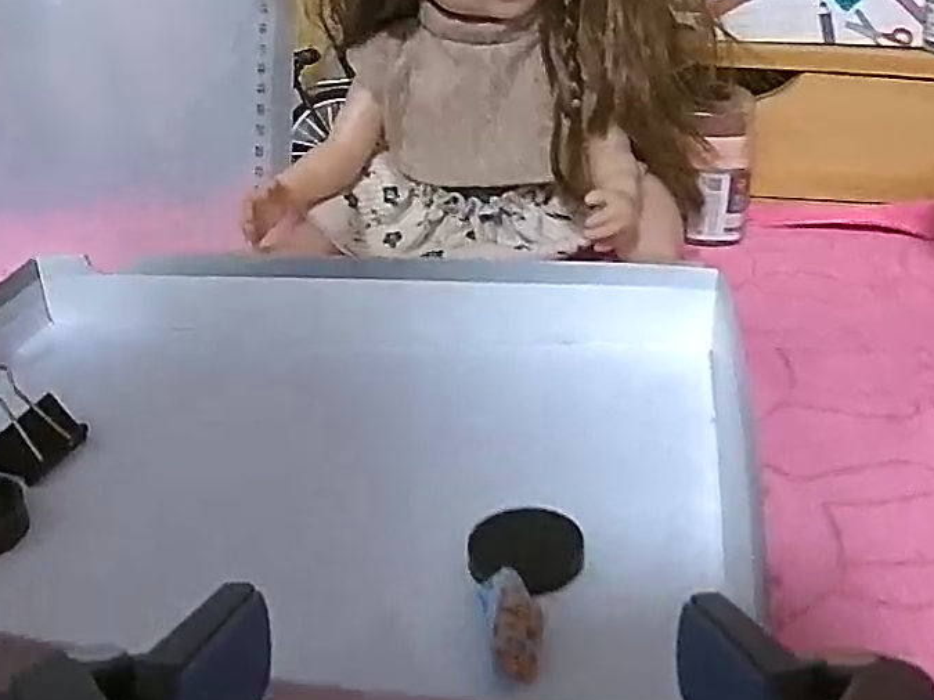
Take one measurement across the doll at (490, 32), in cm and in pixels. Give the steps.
Physical size ≈ 18.6 cm
Edges: (321, 13), (711, 59)
Size in pixels = √((711 - 321)² + (59 - 13)²) = 393 px
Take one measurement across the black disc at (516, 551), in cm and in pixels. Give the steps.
Physical size ≈ 3.3 cm
Edges: (468, 551), (583, 551)
Size in pixels = 583 - 468 = 115 px
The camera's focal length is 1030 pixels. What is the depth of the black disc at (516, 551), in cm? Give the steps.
Depth = focal length · physical size / size in pixels = 1030 · 3.3 / 115 = 29.6 cm
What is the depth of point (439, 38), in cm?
45.6
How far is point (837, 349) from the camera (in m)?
0.402
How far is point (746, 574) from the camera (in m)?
0.246
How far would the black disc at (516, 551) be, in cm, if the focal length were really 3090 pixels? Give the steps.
Depth = focal length · physical size / size in pixels = 3090 · 3.3 / 115 = 88.7 cm
